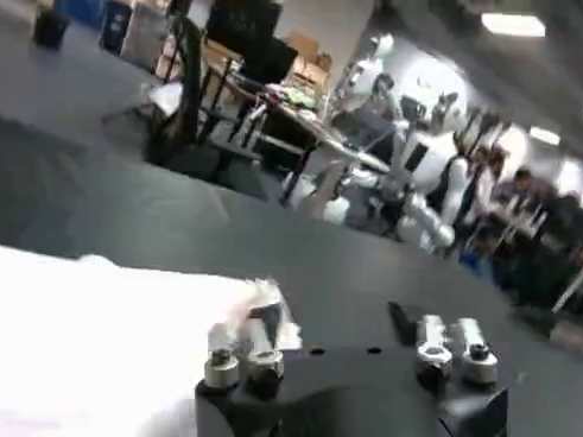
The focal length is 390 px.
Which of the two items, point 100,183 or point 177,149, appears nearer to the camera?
point 100,183

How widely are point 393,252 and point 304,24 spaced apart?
5.771m

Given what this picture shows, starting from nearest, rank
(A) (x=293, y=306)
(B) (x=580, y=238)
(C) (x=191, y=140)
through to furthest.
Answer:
(A) (x=293, y=306)
(C) (x=191, y=140)
(B) (x=580, y=238)

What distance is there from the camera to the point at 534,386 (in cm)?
45.1

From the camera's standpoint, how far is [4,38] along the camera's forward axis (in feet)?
12.296

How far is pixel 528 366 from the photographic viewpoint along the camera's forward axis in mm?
495

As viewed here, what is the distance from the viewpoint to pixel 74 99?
3.194m

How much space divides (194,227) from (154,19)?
5601 mm

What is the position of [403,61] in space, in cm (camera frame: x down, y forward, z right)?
(-228.4, 557.5, 162.8)

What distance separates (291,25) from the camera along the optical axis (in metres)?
5.662

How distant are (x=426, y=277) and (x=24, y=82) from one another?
136.25 inches

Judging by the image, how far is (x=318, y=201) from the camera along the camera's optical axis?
1967 millimetres

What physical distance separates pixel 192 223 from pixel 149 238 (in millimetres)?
71

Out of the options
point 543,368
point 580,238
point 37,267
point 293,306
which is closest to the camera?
point 37,267

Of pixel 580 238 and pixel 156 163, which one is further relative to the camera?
pixel 580 238

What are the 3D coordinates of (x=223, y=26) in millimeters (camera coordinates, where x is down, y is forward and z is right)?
(-1069, 2208, -373)

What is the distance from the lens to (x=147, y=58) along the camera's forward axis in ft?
17.337

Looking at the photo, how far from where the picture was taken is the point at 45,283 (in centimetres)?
28.1

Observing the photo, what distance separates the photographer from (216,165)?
1.608 meters

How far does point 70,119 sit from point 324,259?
2889 mm

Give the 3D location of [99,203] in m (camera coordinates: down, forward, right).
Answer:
(-0.015, 0.406, -0.192)

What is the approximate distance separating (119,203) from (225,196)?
165 mm

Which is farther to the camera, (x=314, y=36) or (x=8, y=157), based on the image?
(x=314, y=36)
